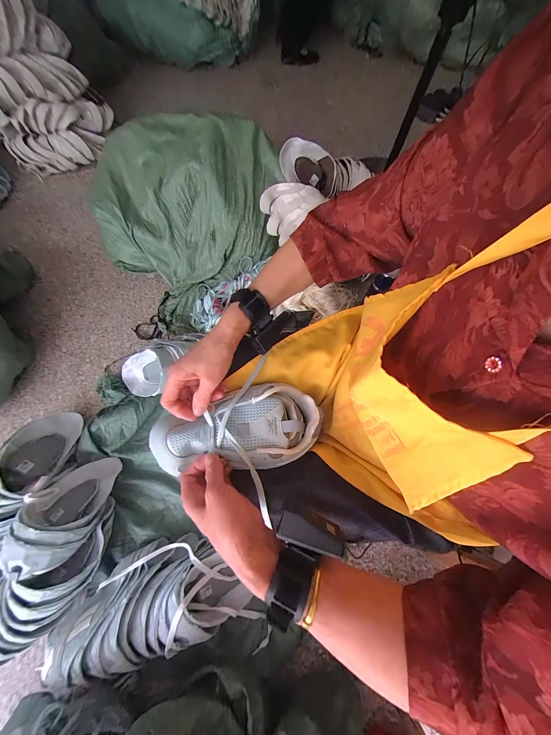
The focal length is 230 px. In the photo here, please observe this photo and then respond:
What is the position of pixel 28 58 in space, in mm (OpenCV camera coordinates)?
(-910, -1140, 863)

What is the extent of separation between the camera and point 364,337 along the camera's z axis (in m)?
0.302

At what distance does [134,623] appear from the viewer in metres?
0.521

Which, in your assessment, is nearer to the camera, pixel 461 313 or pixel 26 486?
pixel 461 313

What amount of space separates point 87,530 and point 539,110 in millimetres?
950

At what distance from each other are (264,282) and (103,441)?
72.8cm

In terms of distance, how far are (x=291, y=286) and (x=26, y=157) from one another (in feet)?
5.460

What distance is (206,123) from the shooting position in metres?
0.589

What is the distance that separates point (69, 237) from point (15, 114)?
0.561 metres

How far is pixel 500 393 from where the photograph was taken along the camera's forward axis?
0.177 m

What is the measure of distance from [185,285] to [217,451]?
0.759 metres

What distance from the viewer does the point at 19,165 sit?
1.120 meters

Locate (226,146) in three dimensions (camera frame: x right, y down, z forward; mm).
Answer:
(-130, -586, 622)

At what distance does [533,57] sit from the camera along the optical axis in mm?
151

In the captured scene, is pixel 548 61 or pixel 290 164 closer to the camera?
pixel 548 61

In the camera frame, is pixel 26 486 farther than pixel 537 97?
Yes

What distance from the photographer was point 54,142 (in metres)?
1.040

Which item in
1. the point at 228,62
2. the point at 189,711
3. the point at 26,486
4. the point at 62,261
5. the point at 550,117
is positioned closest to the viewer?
the point at 550,117

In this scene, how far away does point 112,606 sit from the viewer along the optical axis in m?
0.528

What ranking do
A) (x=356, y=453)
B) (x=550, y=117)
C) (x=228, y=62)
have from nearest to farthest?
(x=550, y=117)
(x=356, y=453)
(x=228, y=62)

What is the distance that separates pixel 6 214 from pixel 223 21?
121.0cm

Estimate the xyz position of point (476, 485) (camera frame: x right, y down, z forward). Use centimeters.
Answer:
(16.8, 9.9, 19.6)

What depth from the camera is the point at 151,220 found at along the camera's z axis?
81.4 centimetres
